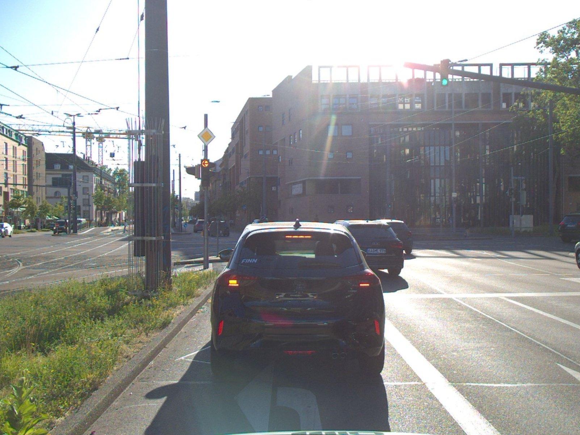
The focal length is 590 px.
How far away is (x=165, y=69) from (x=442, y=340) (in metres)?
6.90

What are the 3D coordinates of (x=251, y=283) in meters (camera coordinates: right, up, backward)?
(-0.36, -0.59, -5.48)

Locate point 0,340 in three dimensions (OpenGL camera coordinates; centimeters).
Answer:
(-251, -101, -515)

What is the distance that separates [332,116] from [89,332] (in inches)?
2726

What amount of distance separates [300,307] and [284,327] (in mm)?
297

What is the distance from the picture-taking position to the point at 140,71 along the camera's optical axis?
417 inches

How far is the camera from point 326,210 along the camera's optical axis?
74655mm

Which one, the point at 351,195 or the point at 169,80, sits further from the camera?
the point at 351,195

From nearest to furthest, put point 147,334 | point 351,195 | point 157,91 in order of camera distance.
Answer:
point 147,334
point 157,91
point 351,195

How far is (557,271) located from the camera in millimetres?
17047

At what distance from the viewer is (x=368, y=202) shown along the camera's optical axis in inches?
2929

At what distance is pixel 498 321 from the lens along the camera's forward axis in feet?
28.6

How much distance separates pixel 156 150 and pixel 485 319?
630 cm

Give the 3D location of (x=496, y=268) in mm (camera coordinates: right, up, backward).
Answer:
(6448, -1514, -18114)

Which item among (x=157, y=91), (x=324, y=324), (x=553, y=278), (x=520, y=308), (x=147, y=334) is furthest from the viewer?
(x=553, y=278)

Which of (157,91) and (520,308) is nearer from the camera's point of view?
(520,308)

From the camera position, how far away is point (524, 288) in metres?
12.8

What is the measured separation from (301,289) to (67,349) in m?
2.94

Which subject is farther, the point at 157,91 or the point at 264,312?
the point at 157,91

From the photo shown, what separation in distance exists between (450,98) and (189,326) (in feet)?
250

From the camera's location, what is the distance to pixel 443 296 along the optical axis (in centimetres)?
1154

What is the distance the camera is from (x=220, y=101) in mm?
28898

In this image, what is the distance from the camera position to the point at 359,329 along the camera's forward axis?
16.9 ft
